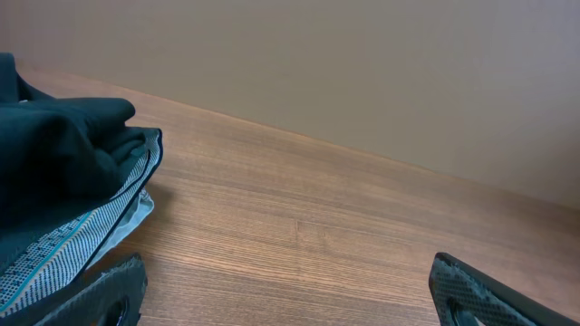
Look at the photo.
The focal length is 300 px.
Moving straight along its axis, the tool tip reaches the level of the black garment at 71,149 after 9 cm.
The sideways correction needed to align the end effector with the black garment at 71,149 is 13 cm left.
